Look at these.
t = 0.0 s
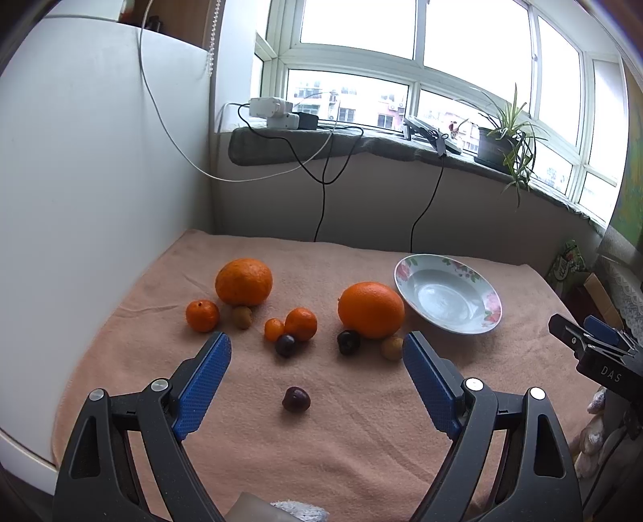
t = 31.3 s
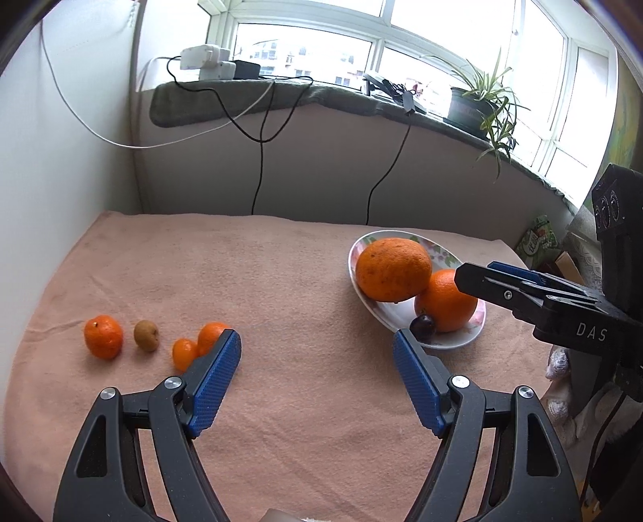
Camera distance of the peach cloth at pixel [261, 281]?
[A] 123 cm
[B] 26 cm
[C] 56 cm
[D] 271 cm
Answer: [B]
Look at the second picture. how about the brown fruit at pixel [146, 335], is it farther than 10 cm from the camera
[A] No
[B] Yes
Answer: [B]
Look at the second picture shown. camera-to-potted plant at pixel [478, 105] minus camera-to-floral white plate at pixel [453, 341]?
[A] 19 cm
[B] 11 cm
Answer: [A]
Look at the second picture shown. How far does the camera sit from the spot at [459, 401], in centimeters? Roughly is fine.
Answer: 6 cm
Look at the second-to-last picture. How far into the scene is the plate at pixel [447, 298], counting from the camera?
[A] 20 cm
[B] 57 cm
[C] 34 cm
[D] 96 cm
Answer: [C]
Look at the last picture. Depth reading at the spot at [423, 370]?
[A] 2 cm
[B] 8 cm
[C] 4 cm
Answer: [B]
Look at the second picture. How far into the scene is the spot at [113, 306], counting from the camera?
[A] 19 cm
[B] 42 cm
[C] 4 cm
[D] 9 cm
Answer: [A]
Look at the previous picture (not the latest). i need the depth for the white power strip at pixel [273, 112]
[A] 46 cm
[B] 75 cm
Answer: [A]
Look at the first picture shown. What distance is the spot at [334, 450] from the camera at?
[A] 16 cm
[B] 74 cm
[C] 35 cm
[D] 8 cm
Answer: [A]
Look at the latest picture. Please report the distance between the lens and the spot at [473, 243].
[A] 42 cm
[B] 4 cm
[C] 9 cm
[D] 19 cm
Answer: [A]
